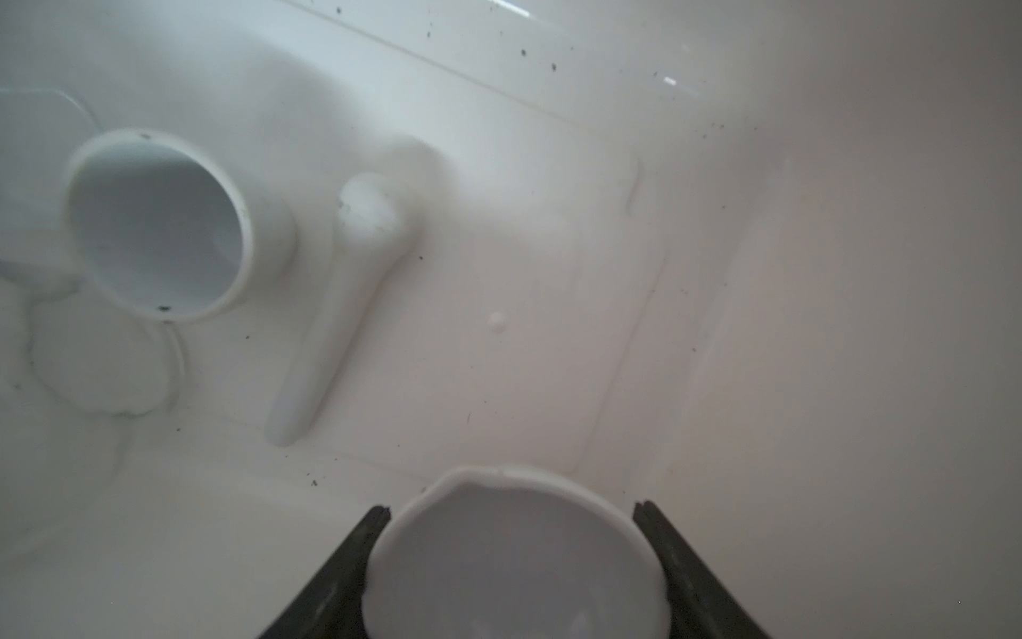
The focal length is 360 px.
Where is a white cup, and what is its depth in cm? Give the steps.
Location: (157, 260)
Opposite edges: (125, 309), (208, 156)
Size in pixels = √((208 − 125)² + (309 − 156)²) = 174 px
Real size ≈ 4.3 cm
Depth = focal length × real size / size in pixels = 360 × 4.3 / 174 = 8.9 cm
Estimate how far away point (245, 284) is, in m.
0.092
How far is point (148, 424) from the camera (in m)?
0.135
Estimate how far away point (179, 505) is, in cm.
14.8
